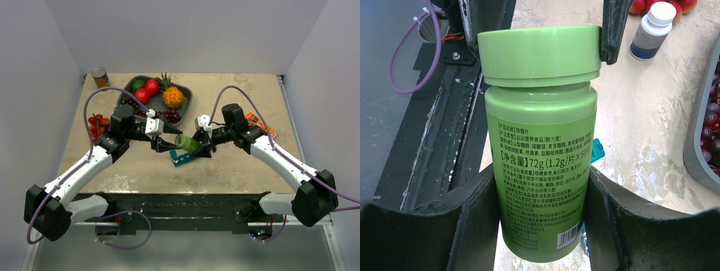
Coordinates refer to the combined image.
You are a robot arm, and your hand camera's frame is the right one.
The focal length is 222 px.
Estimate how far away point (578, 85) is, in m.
0.08
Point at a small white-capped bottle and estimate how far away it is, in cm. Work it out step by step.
Pixel: (653, 29)
Edge pixels: (640, 23), (665, 38)
Apparent span = √((665 - 640)² + (38 - 23)²) = 29 px
Real span ≈ 4.9 cm
Distance from the camera = focal length × real span / apparent span = 222 × 4.9 / 29 = 37.5 cm
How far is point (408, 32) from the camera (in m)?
0.45
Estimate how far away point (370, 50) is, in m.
0.44
